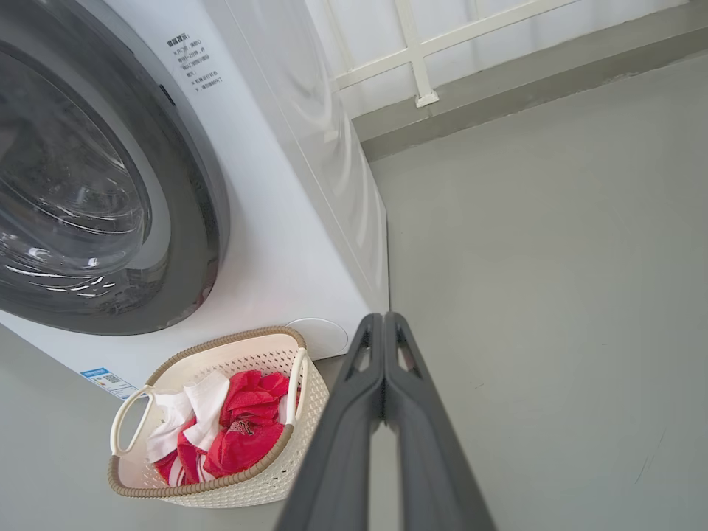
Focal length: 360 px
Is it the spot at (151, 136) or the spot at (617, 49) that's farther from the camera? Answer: the spot at (617, 49)
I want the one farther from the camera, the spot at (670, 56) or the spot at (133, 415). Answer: the spot at (670, 56)
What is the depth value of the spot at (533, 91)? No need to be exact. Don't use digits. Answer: one hundred twenty-two centimetres
